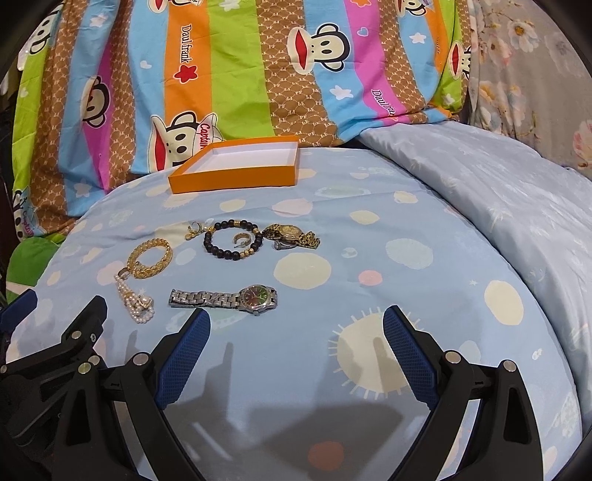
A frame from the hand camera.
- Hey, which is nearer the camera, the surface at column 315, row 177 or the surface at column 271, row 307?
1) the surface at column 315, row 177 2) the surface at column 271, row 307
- 2
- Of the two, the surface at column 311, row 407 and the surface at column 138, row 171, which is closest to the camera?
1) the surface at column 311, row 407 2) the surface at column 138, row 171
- 1
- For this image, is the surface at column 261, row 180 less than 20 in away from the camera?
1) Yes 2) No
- 1
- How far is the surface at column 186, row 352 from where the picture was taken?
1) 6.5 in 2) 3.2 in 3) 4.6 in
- 2
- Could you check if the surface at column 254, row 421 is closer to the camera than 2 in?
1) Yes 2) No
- 2
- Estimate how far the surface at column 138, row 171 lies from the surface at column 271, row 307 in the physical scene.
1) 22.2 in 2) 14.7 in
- 1
